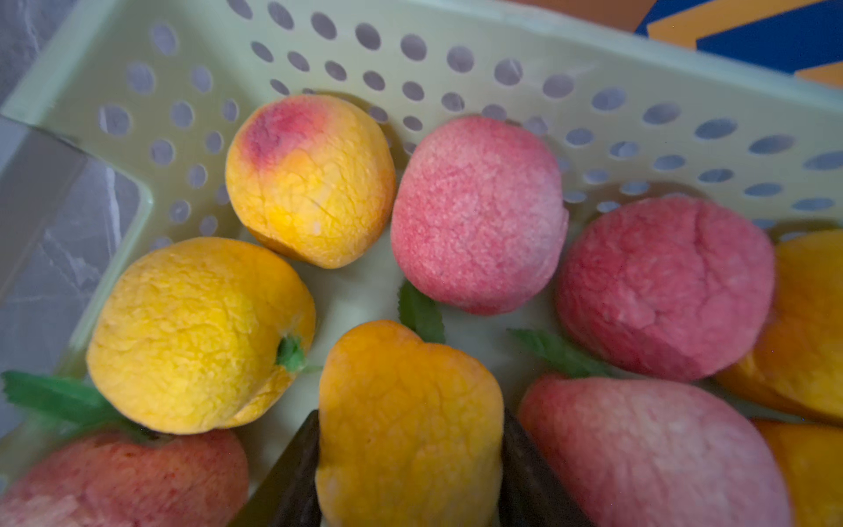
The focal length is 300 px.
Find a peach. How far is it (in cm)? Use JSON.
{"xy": [478, 214], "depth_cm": 9.1}
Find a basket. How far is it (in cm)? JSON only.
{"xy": [145, 84], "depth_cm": 9.6}
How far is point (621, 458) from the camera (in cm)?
7.0
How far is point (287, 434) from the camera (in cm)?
12.9
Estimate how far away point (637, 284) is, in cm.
9.2
